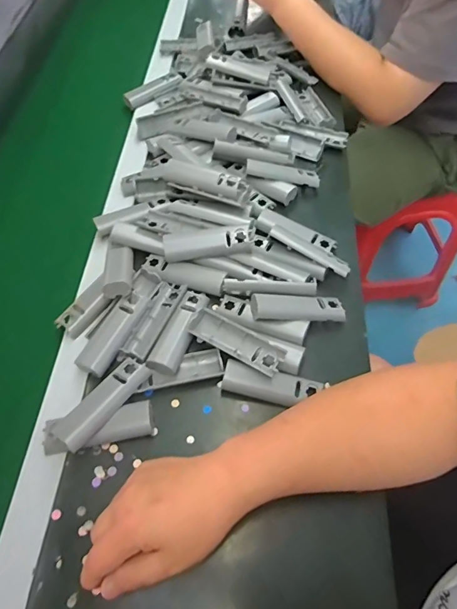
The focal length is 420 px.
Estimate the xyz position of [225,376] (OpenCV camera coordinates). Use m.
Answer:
(-0.004, 0.074, 0.431)

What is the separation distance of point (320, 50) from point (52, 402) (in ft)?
2.289

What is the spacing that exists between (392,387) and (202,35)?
29.43 inches

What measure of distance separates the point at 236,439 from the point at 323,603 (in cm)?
14.9

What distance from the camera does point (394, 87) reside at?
2.253 ft

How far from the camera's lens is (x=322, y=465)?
13.70 inches

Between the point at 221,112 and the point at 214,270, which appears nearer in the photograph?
the point at 214,270

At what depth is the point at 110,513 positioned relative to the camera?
32.5cm

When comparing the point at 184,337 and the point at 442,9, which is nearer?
the point at 184,337

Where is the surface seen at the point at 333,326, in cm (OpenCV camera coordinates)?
(12.0, 2.5, 48.2)

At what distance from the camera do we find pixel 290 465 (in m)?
0.346

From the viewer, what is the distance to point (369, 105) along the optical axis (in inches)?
28.41

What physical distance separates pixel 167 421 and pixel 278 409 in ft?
0.370

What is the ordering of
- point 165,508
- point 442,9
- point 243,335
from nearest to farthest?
point 165,508 → point 243,335 → point 442,9

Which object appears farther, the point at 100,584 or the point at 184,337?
the point at 184,337

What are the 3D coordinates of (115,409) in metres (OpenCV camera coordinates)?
(-0.110, 0.102, 0.411)

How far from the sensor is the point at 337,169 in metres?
0.646

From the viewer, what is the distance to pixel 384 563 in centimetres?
35.6

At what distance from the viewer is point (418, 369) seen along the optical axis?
1.209ft

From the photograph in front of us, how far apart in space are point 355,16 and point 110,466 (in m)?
1.607

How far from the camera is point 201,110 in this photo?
661 mm

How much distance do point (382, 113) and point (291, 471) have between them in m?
0.634

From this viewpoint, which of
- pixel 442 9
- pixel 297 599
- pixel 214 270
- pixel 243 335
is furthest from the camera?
pixel 442 9
